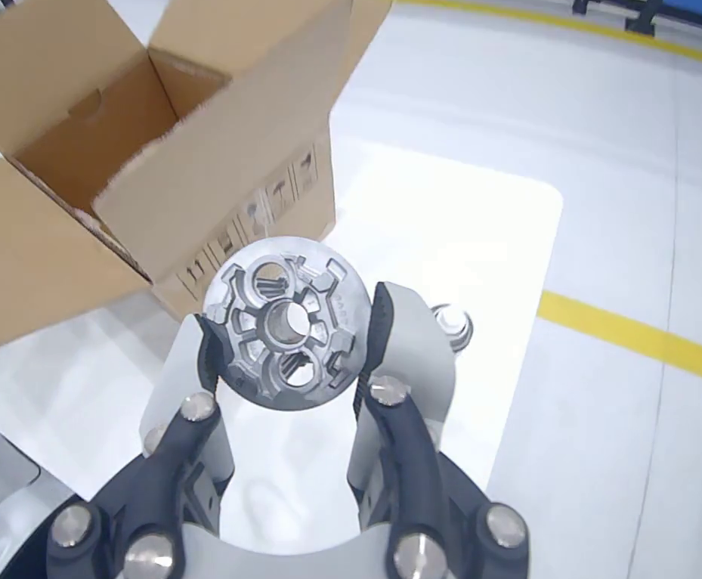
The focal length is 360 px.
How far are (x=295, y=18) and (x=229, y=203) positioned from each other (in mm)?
239

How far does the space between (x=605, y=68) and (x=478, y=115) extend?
0.687 m

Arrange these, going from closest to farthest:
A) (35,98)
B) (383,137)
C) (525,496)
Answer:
(35,98) < (525,496) < (383,137)

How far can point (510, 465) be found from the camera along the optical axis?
92.3cm

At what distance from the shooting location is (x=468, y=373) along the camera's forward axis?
403mm

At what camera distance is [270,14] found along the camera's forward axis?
38.9cm

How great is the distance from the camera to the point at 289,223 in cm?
40.4

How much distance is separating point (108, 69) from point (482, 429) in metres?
0.614

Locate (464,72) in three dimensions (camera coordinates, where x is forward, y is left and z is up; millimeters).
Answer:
(1699, -497, 951)

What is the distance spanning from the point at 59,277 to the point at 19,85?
0.306m

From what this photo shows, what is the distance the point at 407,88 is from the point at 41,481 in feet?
6.028

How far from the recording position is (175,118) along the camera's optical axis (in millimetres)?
528

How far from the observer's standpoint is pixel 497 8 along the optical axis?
1957 mm

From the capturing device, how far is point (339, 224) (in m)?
0.496

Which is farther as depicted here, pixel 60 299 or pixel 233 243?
pixel 233 243

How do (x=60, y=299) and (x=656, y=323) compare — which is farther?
(x=656, y=323)

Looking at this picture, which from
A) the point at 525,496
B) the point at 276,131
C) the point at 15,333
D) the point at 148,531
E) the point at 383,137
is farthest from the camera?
the point at 383,137

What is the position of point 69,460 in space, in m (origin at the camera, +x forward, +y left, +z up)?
(0.357, 0.316, -0.196)

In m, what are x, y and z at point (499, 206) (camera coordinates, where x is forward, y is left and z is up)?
(0.505, -0.189, 0.101)

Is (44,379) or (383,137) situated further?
(383,137)

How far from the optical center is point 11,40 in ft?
1.182

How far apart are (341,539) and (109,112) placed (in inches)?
22.61

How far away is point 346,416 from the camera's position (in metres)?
0.382
